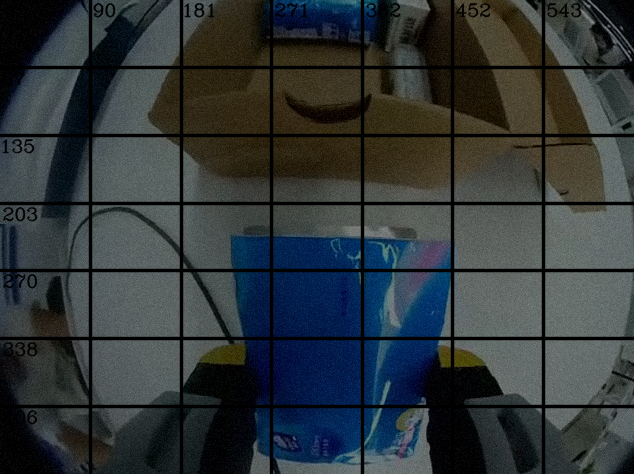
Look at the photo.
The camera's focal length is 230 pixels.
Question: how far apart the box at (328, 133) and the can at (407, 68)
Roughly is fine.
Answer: 112 millimetres

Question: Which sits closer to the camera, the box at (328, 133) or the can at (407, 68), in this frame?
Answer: The box

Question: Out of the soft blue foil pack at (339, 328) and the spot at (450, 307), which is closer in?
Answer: The soft blue foil pack at (339, 328)

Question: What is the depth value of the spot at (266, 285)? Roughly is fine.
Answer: 70 millimetres

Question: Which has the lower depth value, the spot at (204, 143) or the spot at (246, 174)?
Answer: The spot at (204, 143)

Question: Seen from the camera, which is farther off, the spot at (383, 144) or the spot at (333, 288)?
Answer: The spot at (383, 144)

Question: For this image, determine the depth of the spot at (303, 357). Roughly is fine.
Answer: 69 millimetres

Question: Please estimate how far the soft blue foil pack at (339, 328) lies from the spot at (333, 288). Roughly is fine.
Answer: 13 millimetres

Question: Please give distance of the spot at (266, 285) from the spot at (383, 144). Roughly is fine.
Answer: 71 millimetres

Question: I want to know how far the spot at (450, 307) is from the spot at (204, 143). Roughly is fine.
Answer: 183 millimetres

